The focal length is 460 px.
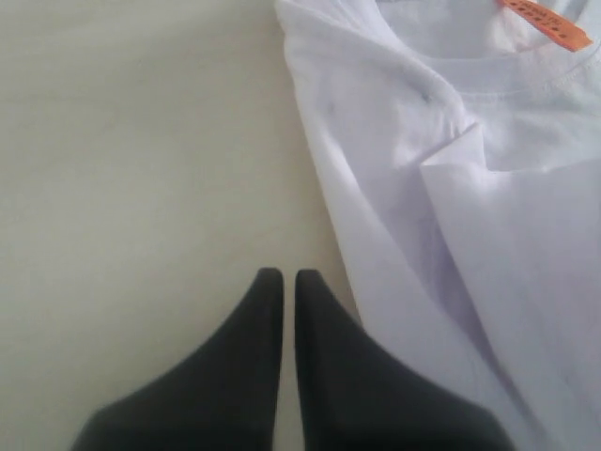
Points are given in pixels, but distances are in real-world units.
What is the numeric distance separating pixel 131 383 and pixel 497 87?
0.631 ft

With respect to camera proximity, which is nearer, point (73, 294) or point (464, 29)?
point (73, 294)

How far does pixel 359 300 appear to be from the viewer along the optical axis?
168 mm

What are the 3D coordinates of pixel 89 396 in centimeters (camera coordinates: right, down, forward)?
(-7.0, 6.4, 15.6)

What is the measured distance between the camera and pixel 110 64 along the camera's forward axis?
0.612 ft

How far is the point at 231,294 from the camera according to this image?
17.3 cm

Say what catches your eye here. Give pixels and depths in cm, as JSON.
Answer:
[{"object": "orange tag", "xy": [545, 23], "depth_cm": 20.4}]

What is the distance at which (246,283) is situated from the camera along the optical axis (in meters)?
0.175

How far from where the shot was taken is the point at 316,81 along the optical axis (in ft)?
0.586

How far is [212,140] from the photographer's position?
0.613ft

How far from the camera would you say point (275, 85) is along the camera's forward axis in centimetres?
19.9

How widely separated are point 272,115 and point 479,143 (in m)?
0.087

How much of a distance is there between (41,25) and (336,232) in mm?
142

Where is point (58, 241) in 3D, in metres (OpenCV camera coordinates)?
(-0.086, 0.013, 0.166)

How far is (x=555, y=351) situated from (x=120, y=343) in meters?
0.155

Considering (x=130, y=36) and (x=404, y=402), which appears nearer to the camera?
(x=404, y=402)

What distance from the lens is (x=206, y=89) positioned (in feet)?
0.629
